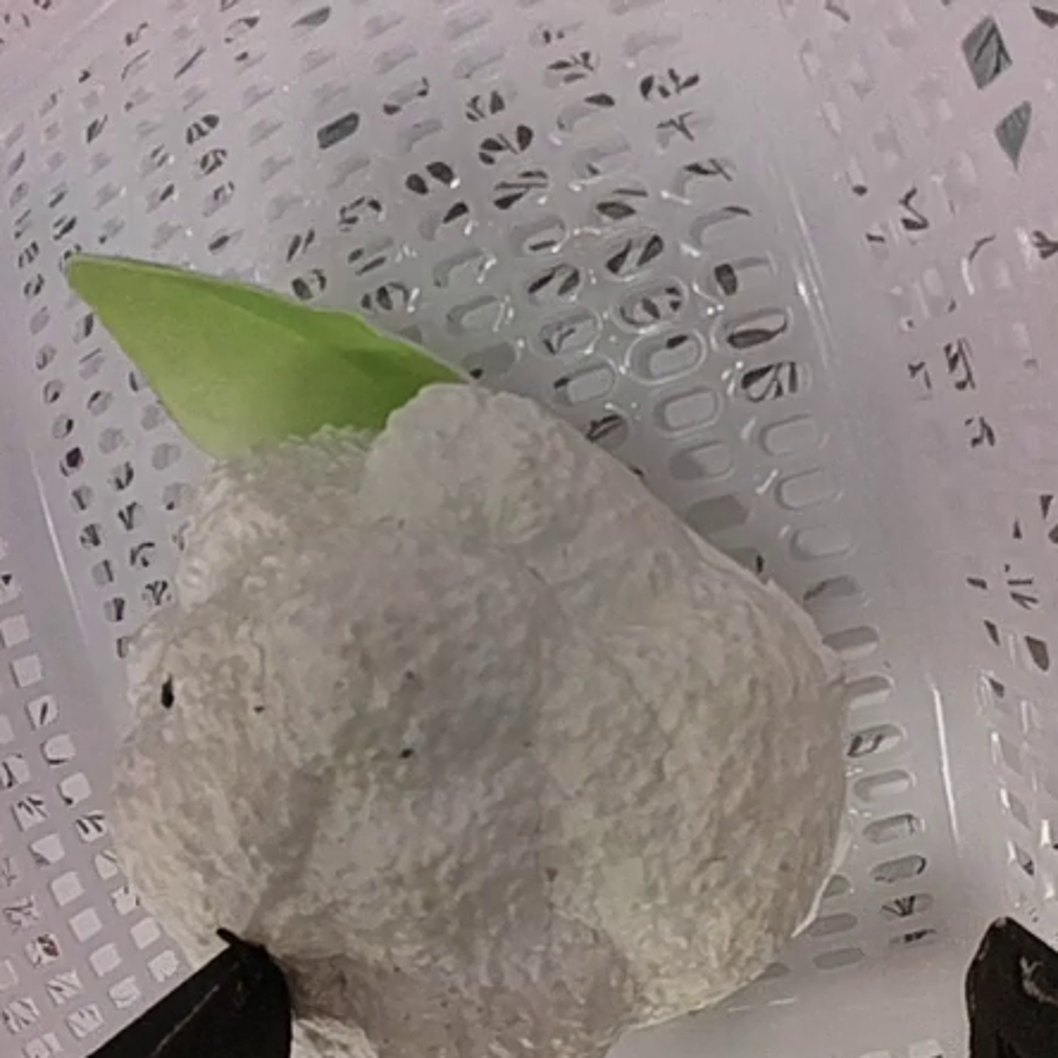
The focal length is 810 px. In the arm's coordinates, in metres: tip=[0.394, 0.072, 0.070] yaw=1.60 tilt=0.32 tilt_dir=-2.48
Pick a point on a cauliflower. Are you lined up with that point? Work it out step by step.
Cauliflower: at (482, 744)
Where the gripper would land: (631, 968)
Gap right in the picture: about -0.017 m
Gap up in the picture: about 0.032 m
Picture right, in the arm's axes = (cos(yaw), sin(yaw)) = (cos(1.60), sin(1.60)) = (-0.029, 1.000)
Picture up, in the arm's axes = (-sin(yaw), cos(yaw)) = (-1.000, -0.029)
Move = gap right * picture right + gap up * picture up = -0.017 * (-0.029, 1.000) + 0.032 * (-1.000, -0.029) = (-0.032, -0.018) m
Target = tip + move = (0.394, 0.072) + (-0.032, -0.018) = (0.362, 0.054) m
Length of the move = sqrt((-0.032)^2 + (-0.018)^2) = 0.037 m
Lined up (within 0.02 m)? 0.037 >= 0.02, so no
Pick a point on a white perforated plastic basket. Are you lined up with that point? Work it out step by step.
White perforated plastic basket: at (971, 303)
Where the gripper would land: (631, 968)
Gap right in the picture: about 0.050 m
Gap up in the picture: about 0.089 m
Picture right, in the arm's axes = (cos(yaw), sin(yaw)) = (cos(1.60), sin(1.60)) = (-0.029, 1.000)
Picture up, in the arm's axes = (-sin(yaw), cos(yaw)) = (-1.000, -0.029)
Move = gap right * picture right + gap up * picture up = 0.050 * (-0.029, 1.000) + 0.089 * (-1.000, -0.029) = (-0.090, 0.047) m
Target = tip + move = (0.394, 0.072) + (-0.090, 0.047) = (0.304, 0.119) m
Length of the move = sqrt((-0.090)^2 + 0.047^2) = 0.102 m
Lined up (within 0.02 m)? 0.102 >= 0.02, so no
